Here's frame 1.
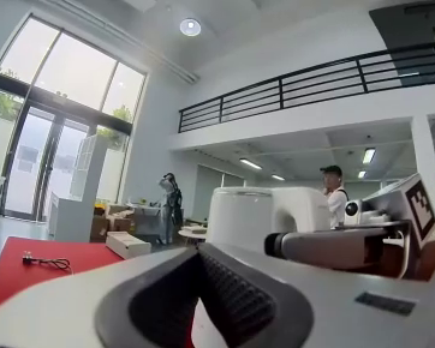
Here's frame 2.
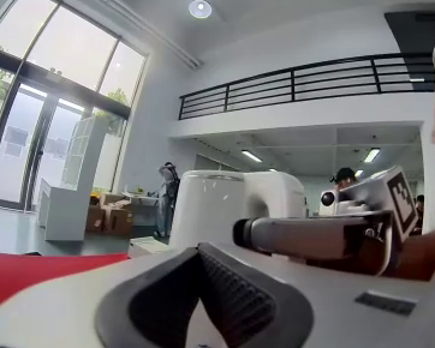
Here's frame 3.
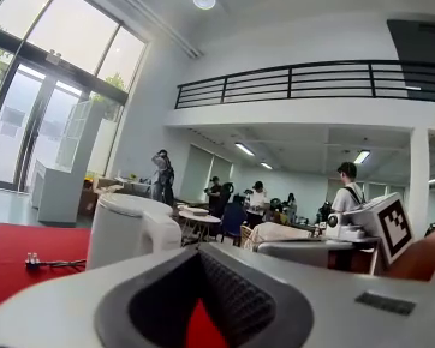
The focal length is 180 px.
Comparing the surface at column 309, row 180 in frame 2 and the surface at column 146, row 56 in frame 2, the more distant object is the surface at column 309, row 180 in frame 2.
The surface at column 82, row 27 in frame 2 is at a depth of 2.31 meters.
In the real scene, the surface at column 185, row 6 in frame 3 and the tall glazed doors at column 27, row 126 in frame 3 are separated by 4.33 meters, point to point.
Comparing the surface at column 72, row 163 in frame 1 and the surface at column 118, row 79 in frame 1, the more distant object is the surface at column 118, row 79 in frame 1.
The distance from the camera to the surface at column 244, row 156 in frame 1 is 4.79 meters.
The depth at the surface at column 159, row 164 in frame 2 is 3.94 meters.
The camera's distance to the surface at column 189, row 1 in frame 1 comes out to 3.00 meters.
